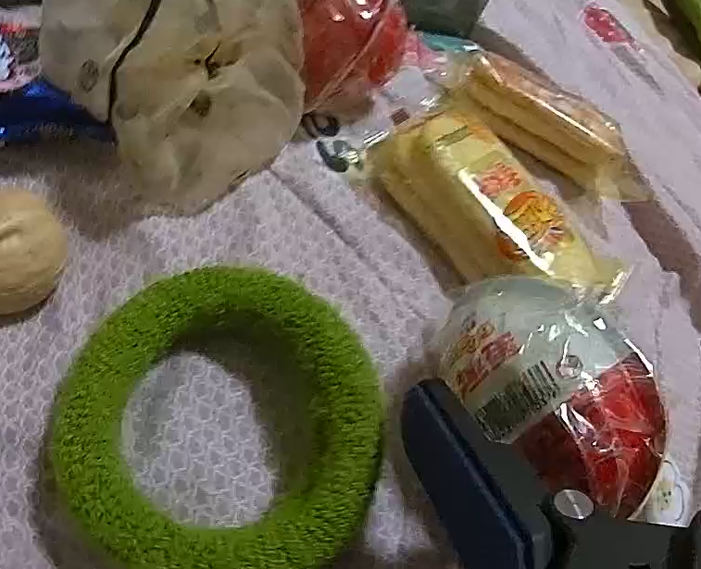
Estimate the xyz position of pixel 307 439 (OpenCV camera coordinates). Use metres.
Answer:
(-0.009, 0.038, 0.138)

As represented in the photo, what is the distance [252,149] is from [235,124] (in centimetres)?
1.2

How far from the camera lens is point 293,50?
0.597 feet

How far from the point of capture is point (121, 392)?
0.118 m

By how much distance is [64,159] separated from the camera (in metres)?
0.155

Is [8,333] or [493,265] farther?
[493,265]

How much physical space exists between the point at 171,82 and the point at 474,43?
0.752 feet

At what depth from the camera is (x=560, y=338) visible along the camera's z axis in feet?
0.405

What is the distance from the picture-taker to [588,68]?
0.336 m

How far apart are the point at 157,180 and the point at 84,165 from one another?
0.092 ft

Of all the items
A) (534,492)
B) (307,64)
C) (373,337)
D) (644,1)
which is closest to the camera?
(534,492)

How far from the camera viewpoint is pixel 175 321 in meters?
0.131

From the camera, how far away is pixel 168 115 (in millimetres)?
140

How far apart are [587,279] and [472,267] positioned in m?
0.040

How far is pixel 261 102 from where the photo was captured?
6.71 inches

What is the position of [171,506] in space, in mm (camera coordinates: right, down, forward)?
(-37, 50, 117)

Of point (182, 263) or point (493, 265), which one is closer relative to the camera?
point (182, 263)
